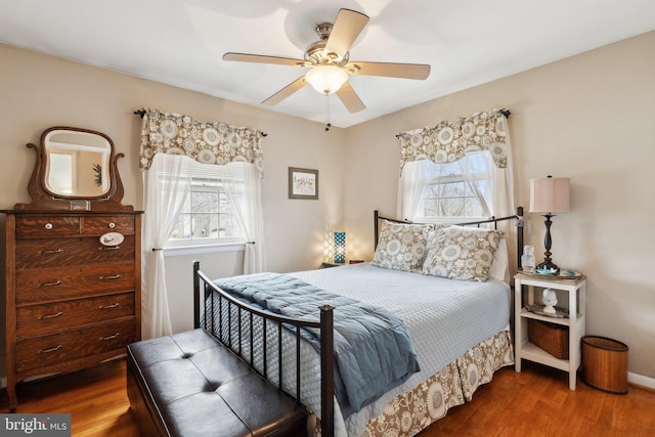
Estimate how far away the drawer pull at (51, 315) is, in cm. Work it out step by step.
Edges: (38, 319), (63, 313)
True size ~ 17.0 cm
Size in pixels = sqrt((63 - 38)**2 + (319 - 313)**2) = 26 px
Focal length ~ 310 px
Distance = focal length * true size / size in pixels = 310 * 17.0 / 26 = 202.7 cm
